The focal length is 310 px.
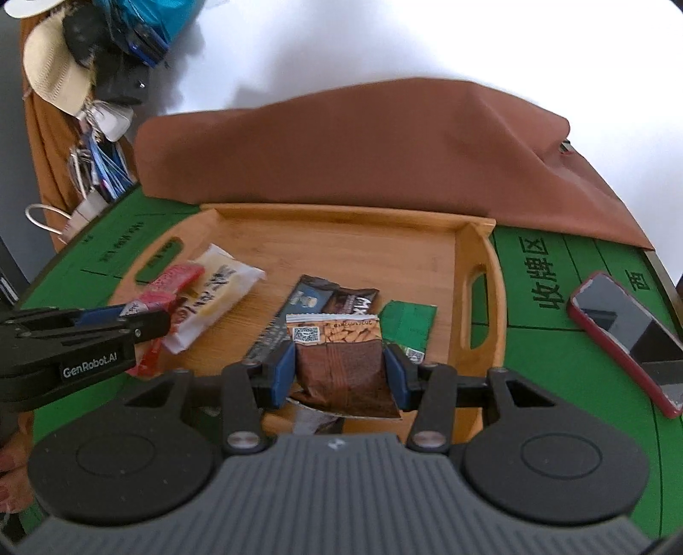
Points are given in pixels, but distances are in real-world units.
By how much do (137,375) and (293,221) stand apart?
0.813 ft

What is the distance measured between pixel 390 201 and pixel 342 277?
12.9 cm

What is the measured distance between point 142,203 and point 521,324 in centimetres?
66.5

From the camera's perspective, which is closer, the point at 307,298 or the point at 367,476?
the point at 367,476

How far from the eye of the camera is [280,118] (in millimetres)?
419

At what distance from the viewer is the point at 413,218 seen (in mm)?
333

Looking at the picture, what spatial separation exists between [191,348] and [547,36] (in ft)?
3.075

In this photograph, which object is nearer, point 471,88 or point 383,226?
point 383,226

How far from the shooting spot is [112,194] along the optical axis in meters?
0.797

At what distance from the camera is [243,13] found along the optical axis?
0.653m

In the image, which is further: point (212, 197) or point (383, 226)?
point (212, 197)

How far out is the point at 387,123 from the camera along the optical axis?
400mm

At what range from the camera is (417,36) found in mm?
610

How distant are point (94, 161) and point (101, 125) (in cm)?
19.3

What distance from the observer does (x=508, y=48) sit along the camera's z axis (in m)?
0.550

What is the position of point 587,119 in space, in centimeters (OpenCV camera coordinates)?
(66.9, -40.8, 57.8)

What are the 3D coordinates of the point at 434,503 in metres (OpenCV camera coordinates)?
(0.015, 0.036, 0.039)

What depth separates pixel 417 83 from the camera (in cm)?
41.3

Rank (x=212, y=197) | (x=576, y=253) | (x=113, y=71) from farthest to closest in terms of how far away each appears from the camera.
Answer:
(x=113, y=71) → (x=212, y=197) → (x=576, y=253)

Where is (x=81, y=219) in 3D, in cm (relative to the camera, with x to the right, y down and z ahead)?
(-75.9, -15.7, 71.1)

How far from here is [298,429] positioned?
16.8 centimetres

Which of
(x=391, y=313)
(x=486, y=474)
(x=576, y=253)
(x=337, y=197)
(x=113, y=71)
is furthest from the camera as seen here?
(x=113, y=71)

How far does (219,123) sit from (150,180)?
0.621 ft
